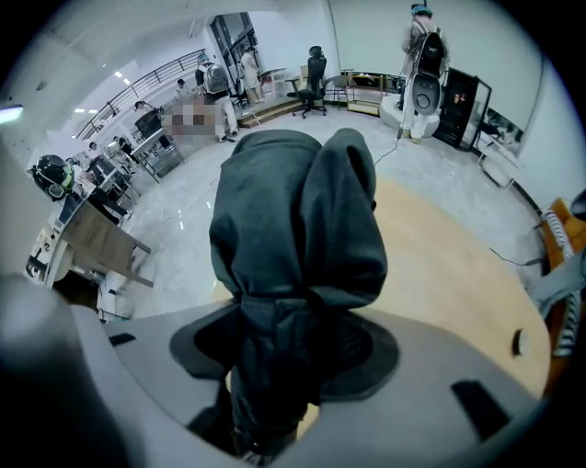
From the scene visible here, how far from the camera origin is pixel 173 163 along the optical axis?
2.031m

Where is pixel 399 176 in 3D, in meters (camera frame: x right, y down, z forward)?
(0.840, -0.443, 0.907)

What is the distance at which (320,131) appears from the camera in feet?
5.051

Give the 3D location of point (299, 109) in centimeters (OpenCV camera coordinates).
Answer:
(16.7, -256.2, 231.2)

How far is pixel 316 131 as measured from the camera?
5.099 feet

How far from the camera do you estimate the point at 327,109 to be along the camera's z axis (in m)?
2.124

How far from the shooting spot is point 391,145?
3.817 feet

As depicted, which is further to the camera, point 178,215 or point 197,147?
point 197,147

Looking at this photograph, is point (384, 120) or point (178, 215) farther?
point (384, 120)

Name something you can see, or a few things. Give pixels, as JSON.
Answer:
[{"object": "black folded umbrella", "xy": [298, 247]}]

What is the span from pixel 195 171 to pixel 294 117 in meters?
1.929

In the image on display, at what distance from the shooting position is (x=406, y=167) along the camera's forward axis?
3.127ft

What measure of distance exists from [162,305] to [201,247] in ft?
1.684

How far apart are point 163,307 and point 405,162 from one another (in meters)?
2.235

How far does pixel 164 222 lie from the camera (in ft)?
3.694

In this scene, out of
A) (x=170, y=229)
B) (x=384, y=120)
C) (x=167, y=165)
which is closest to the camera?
(x=170, y=229)

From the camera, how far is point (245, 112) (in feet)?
7.721

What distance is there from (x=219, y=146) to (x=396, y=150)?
8.228 ft
